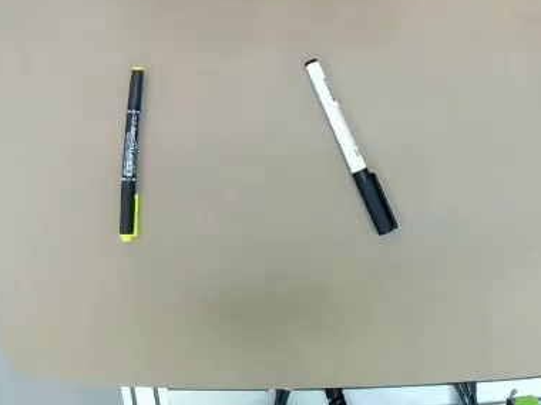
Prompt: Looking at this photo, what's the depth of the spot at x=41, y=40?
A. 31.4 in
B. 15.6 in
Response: B

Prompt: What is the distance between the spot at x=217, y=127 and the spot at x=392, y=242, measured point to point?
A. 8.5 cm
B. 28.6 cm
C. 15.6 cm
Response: C

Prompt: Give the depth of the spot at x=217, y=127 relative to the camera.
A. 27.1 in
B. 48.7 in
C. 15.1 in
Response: C

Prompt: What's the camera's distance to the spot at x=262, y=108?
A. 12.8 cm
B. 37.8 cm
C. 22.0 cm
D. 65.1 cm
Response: B

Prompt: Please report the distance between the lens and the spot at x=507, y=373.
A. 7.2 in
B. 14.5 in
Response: B

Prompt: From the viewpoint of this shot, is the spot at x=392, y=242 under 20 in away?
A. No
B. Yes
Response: B

